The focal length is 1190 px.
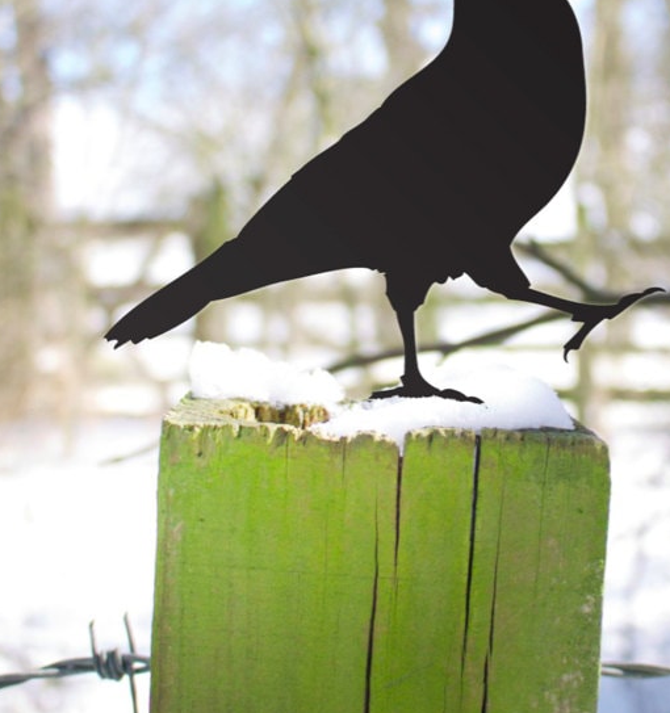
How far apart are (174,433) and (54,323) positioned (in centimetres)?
986

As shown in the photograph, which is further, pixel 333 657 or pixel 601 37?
pixel 601 37

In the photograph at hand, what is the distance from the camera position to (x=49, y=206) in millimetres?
10529

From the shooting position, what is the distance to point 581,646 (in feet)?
2.89

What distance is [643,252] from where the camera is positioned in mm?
9025

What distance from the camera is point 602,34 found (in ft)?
30.3

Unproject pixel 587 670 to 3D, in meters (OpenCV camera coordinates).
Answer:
(0.19, 0.23, 0.89)

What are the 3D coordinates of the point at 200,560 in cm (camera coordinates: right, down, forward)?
(-10, 14, 88)

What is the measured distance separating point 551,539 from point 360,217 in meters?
0.36

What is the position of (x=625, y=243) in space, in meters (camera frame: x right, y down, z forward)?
(2.24, -0.87, 9.01)

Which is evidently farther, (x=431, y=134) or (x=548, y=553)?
(x=431, y=134)

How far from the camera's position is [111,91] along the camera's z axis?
10.6m

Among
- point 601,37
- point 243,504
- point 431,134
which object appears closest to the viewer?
point 243,504

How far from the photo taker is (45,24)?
9827 millimetres

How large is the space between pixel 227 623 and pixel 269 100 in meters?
10.3

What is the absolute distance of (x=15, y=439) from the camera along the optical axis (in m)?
9.88

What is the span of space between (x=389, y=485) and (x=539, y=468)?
11cm

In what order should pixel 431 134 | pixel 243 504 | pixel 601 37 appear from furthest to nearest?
pixel 601 37
pixel 431 134
pixel 243 504

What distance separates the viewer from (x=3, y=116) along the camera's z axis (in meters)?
9.93

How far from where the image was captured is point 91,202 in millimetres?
10694

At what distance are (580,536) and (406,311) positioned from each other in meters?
0.32

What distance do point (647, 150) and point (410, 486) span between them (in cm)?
1025
